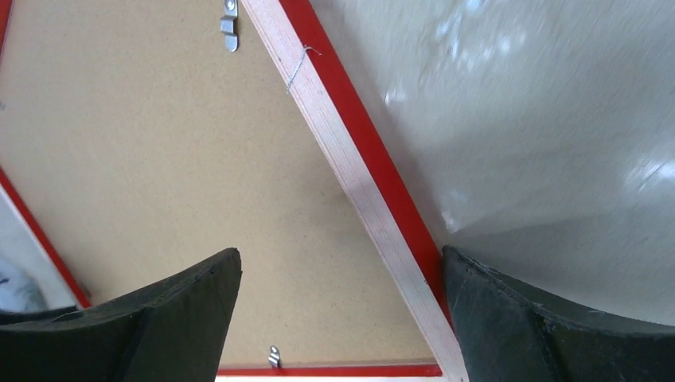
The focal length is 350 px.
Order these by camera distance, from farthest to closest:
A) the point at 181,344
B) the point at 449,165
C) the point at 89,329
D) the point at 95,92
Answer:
the point at 95,92
the point at 449,165
the point at 181,344
the point at 89,329

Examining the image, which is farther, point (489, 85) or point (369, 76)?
point (369, 76)

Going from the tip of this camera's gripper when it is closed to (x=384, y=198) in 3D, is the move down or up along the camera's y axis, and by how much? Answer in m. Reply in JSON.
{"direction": "up", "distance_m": 0.025}

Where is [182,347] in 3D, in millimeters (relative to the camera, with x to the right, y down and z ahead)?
(-43, 41, 92)

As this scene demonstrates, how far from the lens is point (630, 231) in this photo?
114 mm

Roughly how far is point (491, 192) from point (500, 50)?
0.050 metres

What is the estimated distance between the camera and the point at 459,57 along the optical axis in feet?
0.394

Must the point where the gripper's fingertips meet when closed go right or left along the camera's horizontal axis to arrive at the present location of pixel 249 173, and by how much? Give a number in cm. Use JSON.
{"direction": "left", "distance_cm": 5.0}

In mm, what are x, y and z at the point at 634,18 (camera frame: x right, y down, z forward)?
(80, -49, 94)

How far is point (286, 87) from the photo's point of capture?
0.457ft

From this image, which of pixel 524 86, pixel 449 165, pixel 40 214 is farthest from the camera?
pixel 40 214

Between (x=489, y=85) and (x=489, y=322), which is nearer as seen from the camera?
(x=489, y=322)

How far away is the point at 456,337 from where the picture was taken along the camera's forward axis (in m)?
0.128

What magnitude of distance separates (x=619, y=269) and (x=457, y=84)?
0.283ft

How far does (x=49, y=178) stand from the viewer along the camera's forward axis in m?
0.346

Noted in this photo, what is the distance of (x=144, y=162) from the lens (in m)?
0.243

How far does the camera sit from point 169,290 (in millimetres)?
93

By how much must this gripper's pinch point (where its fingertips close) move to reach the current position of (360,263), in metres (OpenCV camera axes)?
(0.010, 0.007, 0.024)

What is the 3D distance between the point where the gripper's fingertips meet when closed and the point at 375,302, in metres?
0.044

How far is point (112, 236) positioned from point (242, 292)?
0.170 meters

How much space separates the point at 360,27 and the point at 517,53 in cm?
5.8

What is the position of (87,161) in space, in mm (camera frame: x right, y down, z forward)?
(-217, -29, 289)

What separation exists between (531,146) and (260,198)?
0.135 m

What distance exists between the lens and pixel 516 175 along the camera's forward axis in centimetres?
12.5

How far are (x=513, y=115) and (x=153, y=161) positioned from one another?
0.223 metres

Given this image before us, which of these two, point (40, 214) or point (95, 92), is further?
point (40, 214)

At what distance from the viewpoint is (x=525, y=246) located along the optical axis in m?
0.133
